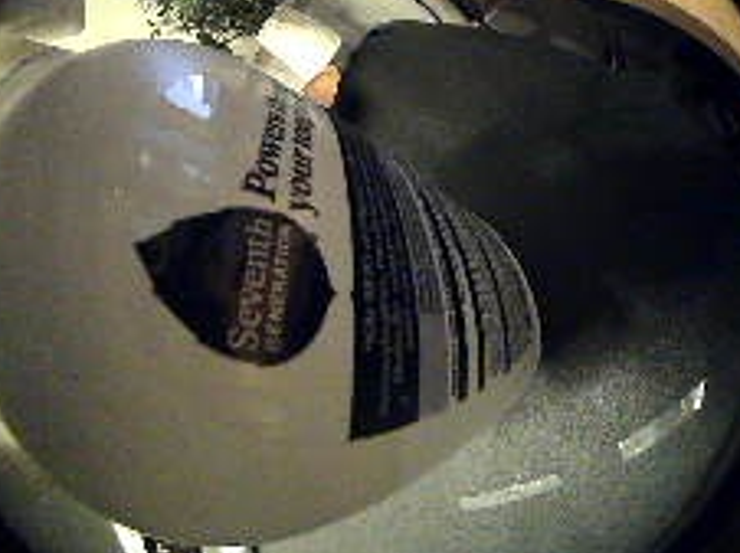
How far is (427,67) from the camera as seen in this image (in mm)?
190

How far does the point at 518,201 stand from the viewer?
0.381ft

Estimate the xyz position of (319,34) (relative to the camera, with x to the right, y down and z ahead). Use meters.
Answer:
(-0.074, -0.375, 0.263)

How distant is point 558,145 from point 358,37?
1.676ft

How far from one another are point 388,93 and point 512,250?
226 mm

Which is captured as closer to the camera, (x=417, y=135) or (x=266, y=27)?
(x=417, y=135)

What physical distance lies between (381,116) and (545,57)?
0.166m

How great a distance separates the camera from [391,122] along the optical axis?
209 millimetres

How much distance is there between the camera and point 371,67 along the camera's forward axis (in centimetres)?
27.6

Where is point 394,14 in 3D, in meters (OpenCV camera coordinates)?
(0.066, -0.531, 0.328)

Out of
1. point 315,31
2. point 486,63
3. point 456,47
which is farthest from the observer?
point 315,31

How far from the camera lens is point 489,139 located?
0.134 meters

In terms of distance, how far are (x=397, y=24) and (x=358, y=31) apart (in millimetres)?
154

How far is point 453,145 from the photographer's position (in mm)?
153

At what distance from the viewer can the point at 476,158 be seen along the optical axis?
13.9 centimetres

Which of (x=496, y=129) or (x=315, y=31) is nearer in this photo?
(x=496, y=129)

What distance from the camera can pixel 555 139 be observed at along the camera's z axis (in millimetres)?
103

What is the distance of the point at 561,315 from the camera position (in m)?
0.093

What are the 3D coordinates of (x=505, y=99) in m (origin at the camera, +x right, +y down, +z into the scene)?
(0.096, -0.114, 0.128)

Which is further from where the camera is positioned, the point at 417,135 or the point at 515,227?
the point at 417,135

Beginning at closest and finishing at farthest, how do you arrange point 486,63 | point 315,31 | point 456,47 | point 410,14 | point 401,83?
point 486,63 → point 456,47 → point 401,83 → point 315,31 → point 410,14

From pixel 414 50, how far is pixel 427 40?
0.80 inches

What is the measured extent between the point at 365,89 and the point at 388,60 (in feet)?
0.174
